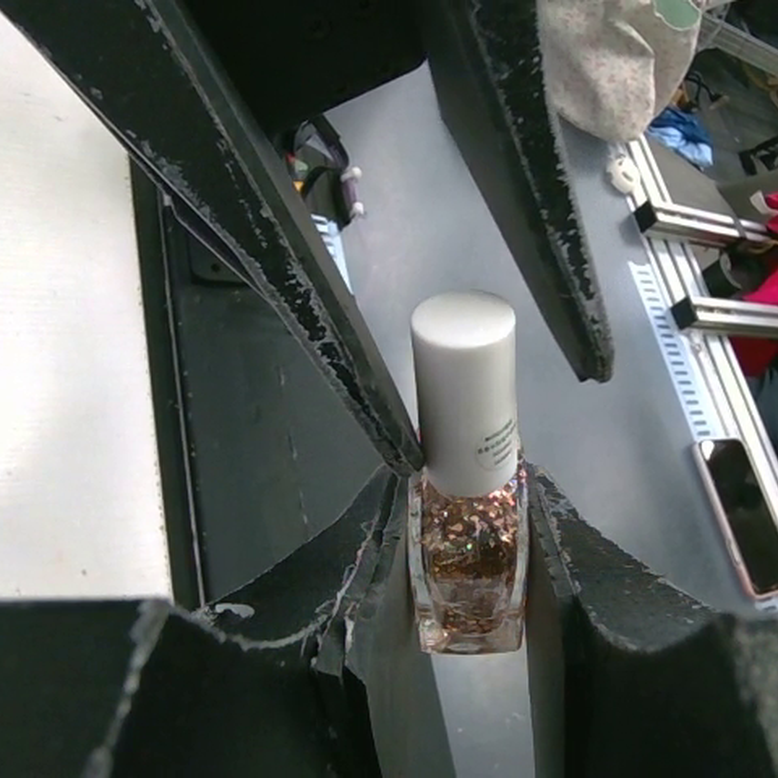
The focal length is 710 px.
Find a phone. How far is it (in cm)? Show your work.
Location: (759, 550)
Edge pixels: (714, 439), (776, 594)
Apparent size = √((776 - 714)² + (594 - 439)²) = 167 px
Physical size ≈ 15.2 cm
Distance = focal length · physical size / apparent size = 710 · 15.2 / 167 = 64.6 cm
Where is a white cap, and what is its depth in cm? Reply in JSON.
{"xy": [462, 320], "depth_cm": 10.6}
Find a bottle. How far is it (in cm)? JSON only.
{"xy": [467, 495], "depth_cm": 11.8}
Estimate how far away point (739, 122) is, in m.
3.383
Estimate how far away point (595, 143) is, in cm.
81.9
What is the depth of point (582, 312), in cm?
10.8
